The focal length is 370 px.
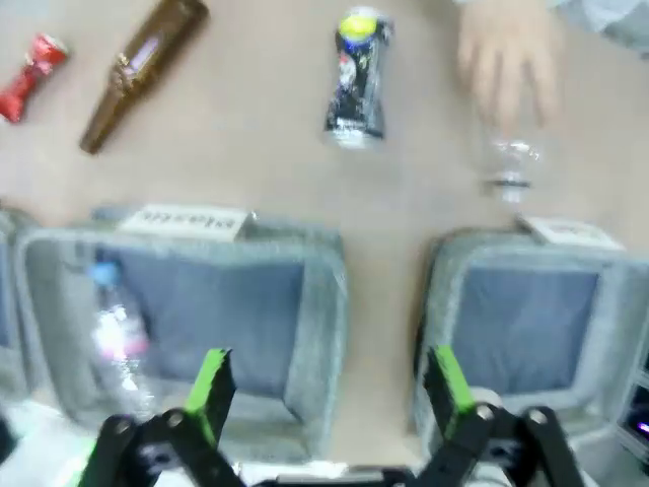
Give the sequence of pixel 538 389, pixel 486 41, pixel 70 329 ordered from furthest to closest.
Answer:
pixel 538 389 > pixel 70 329 > pixel 486 41

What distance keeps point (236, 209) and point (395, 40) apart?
24.4 cm

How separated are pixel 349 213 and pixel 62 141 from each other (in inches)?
13.74

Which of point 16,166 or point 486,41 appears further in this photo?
point 16,166

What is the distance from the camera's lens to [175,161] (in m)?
0.351

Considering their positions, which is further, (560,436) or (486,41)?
(486,41)

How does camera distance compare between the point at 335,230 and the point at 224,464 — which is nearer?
the point at 224,464

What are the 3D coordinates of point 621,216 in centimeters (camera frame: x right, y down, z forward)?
(38.7, -4.3, 36.4)

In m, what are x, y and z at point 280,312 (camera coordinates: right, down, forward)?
(-0.044, 0.064, 0.367)

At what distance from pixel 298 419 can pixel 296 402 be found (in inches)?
0.76

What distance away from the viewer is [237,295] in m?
0.365

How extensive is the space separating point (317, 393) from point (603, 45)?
57.4cm

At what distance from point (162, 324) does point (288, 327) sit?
0.139 metres

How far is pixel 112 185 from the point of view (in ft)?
1.156

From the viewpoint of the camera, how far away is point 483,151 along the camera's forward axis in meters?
0.354

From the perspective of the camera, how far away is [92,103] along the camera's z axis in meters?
0.339

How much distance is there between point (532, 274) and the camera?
14.26 inches

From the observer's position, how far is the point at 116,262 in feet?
1.166

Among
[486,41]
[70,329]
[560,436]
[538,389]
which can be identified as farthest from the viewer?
[538,389]

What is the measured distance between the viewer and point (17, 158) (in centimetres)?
34.4

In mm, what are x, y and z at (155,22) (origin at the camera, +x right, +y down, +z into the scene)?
(-166, -224, 286)

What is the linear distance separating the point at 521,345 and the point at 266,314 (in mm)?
294

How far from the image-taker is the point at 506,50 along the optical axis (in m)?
0.247
